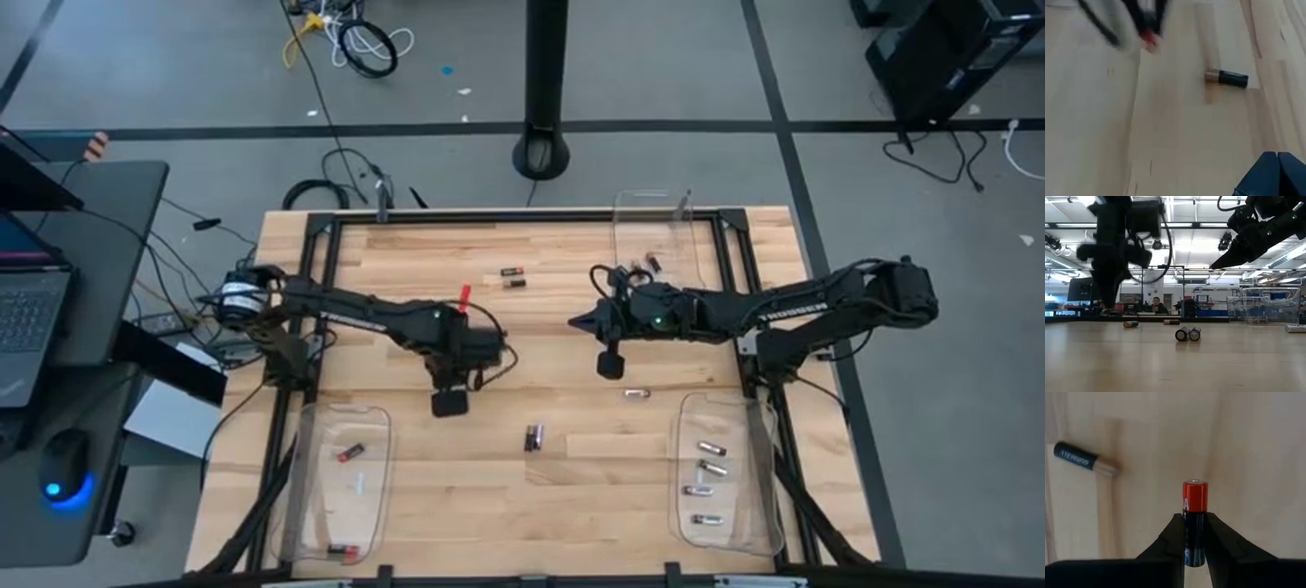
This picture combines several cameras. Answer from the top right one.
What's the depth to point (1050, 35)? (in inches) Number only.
15.6
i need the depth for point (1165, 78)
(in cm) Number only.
34.3
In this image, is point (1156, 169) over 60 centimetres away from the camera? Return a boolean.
false
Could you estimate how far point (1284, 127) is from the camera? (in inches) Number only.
11.5
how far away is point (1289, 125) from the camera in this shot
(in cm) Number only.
29.4
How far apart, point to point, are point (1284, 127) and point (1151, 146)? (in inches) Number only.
5.1
